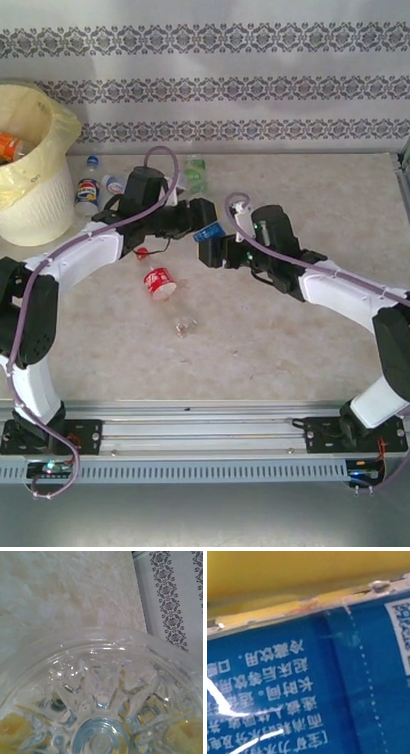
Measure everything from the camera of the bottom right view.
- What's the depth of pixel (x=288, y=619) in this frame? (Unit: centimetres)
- Approx. 5.7 cm.
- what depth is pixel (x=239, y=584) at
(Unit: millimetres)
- Approx. 37 mm.
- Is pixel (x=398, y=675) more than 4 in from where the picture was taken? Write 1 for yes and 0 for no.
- 0
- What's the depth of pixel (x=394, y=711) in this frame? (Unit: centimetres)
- Approx. 5.6 cm.
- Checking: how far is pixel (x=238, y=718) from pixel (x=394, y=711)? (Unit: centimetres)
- Approx. 2.3 cm.
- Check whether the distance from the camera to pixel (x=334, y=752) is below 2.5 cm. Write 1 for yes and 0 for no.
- 0
